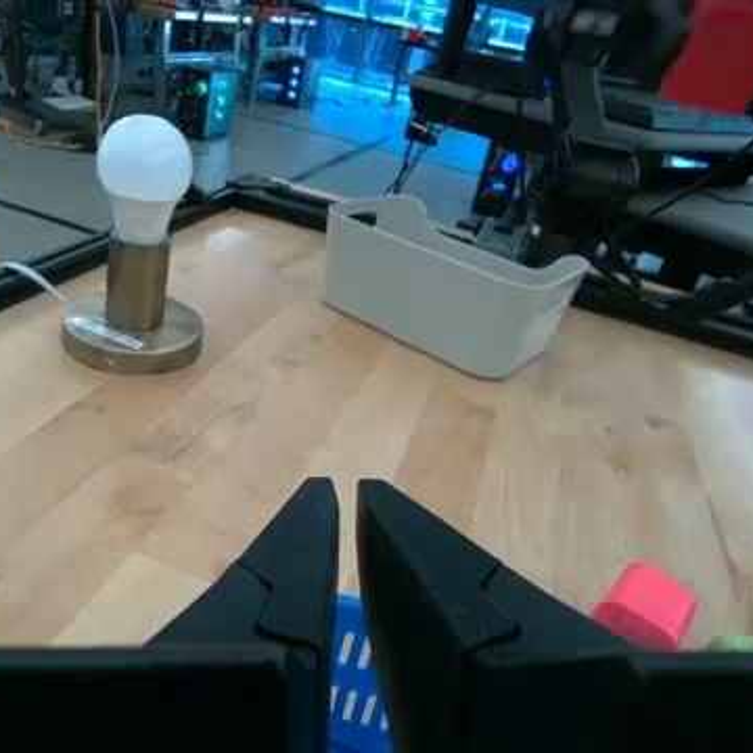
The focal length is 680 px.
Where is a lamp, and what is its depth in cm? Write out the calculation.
Position in the image: (130, 327)
Edge pixels: (132, 116), (132, 373)
Size in the image = 373 - 116 = 257 px
True size ~ 15.9 cm
Distance = focal length * true size / size in the image = 680 * 15.9 / 257 = 42.1 cm
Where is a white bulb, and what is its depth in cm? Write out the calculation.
Position in the image: (143, 160)
Edge pixels: (144, 116), (144, 243)
Size in the image = 243 - 116 = 127 px
True size ~ 7.6 cm
Distance = focal length * true size / size in the image = 680 * 7.6 / 127 = 40.7 cm
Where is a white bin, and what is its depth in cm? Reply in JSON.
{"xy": [473, 306], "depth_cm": 50.4}
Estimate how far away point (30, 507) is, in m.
0.325
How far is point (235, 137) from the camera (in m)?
5.055
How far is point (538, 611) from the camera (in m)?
0.064
